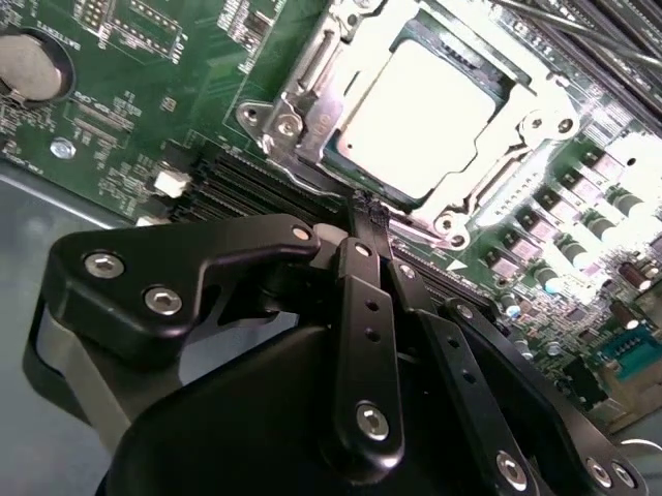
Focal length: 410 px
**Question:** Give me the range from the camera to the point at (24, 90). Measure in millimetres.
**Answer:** roughly 131 mm

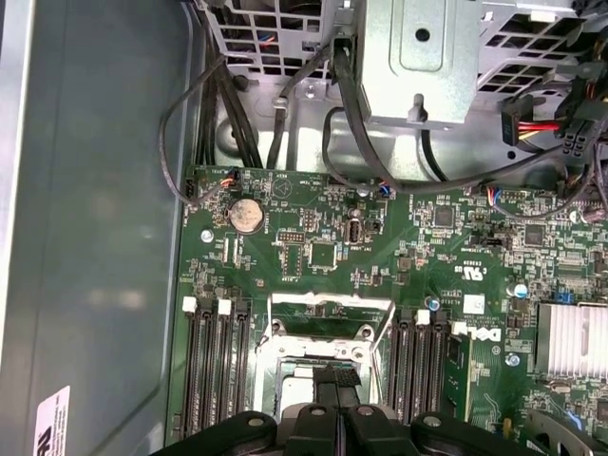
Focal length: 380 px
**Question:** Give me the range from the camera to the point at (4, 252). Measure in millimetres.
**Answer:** roughly 88 mm

